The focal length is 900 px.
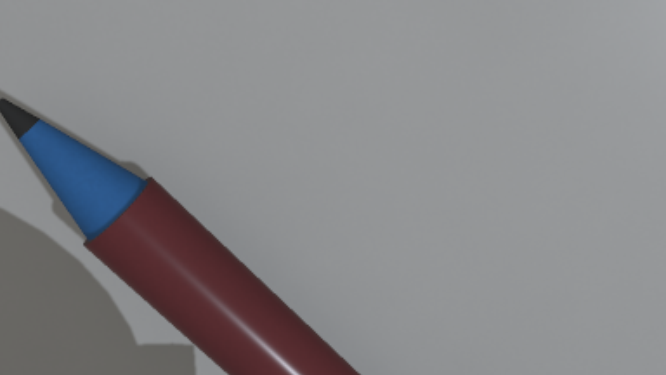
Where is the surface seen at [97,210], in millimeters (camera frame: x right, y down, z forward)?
(-36, 4, 142)

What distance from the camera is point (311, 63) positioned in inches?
5.79

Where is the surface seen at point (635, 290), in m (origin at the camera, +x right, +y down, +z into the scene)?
(0.055, 0.019, 0.162)

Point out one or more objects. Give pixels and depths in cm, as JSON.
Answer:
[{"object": "marker", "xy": [235, 318], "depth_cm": 14.7}]

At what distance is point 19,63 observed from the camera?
0.484 ft

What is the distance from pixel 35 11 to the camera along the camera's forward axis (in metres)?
0.145

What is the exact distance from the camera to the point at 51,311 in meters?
0.164

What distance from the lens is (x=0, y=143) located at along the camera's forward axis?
0.153m

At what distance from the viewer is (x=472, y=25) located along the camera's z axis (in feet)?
0.474

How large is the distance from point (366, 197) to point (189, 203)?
1.20 inches

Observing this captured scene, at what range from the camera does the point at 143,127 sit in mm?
151

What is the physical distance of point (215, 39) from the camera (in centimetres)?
14.6
